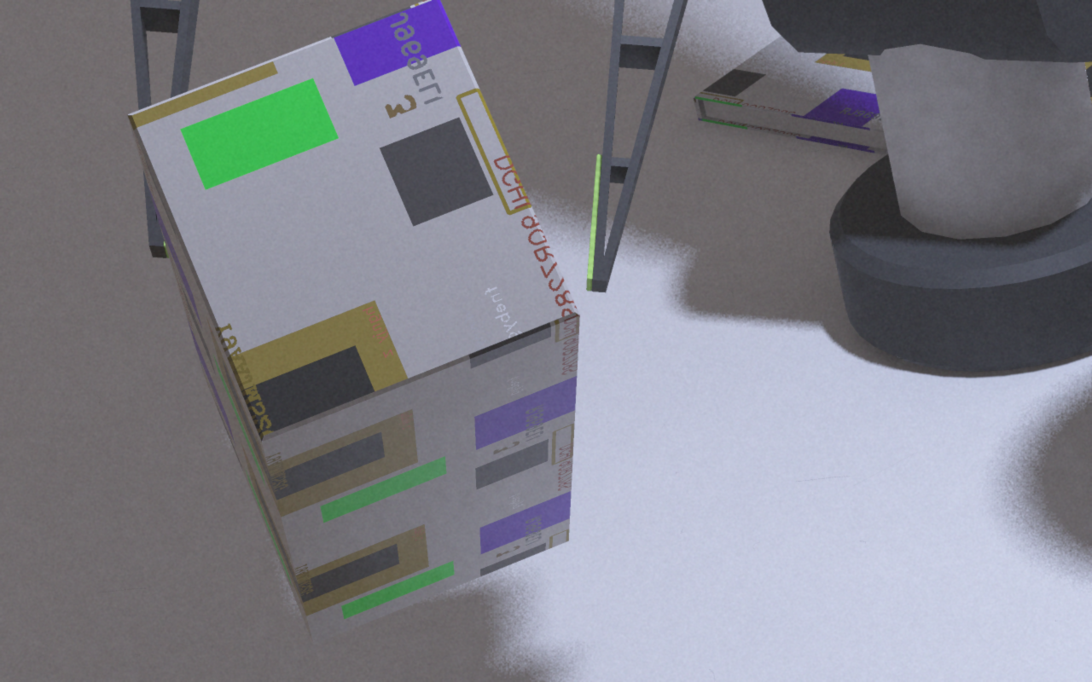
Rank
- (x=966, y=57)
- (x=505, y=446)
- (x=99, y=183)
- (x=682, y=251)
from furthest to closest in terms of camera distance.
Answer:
(x=99, y=183)
(x=682, y=251)
(x=966, y=57)
(x=505, y=446)

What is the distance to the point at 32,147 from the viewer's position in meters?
1.38

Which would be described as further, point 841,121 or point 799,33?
point 841,121

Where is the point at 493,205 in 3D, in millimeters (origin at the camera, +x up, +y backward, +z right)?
(28, -725, -11)

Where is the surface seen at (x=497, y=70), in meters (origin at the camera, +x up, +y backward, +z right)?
(0.102, -1.338, -0.018)

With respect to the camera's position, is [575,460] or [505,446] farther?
[575,460]

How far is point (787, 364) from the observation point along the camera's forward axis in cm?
109.5

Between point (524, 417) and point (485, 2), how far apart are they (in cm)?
64.3

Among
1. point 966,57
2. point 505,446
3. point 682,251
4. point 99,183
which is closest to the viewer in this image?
point 505,446

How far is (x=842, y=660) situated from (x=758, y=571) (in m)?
0.06

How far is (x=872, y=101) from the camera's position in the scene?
1.22m

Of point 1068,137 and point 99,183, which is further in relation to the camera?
point 99,183

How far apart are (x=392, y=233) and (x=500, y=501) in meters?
0.12

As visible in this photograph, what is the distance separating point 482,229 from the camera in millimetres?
724

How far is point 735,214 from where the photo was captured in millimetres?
1191

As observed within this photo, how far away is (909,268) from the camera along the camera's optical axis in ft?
3.47

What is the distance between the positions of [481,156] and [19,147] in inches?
26.71

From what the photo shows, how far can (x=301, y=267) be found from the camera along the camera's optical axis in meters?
0.72

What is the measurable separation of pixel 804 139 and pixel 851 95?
2.2 centimetres

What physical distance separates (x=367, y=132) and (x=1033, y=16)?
0.33m

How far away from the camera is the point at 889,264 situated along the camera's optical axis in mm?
1062

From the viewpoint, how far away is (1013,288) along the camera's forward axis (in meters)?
1.04

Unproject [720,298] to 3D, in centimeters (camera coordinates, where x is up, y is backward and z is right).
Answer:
(1.4, -114.2, 5.6)
